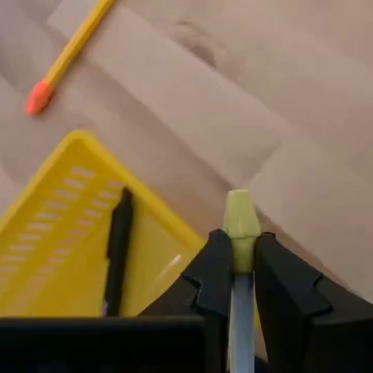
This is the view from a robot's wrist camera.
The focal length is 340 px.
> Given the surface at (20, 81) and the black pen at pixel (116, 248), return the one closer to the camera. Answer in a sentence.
Between the surface at (20, 81) and the black pen at pixel (116, 248), the one closer to the camera is the black pen at pixel (116, 248).
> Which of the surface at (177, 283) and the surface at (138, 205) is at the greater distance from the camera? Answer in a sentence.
Between the surface at (177, 283) and the surface at (138, 205), the greater distance from the camera belongs to the surface at (138, 205).
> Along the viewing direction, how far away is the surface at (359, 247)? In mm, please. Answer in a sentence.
The range from the camera to the surface at (359, 247) is 155mm.
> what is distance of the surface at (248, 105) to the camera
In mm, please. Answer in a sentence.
The camera sees the surface at (248, 105) at a depth of 185mm.
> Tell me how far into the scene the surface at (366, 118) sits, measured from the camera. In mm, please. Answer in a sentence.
Along the camera's viewing axis, the surface at (366, 118) is 162mm out.
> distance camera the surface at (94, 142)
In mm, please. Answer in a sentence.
Relative to the camera, the surface at (94, 142) sits at a depth of 150mm.
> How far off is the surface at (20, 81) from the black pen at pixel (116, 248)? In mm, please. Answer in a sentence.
The straight-line distance between the black pen at pixel (116, 248) and the surface at (20, 81) is 146mm.
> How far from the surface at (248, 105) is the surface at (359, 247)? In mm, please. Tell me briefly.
The surface at (359, 247) and the surface at (248, 105) are 93mm apart.
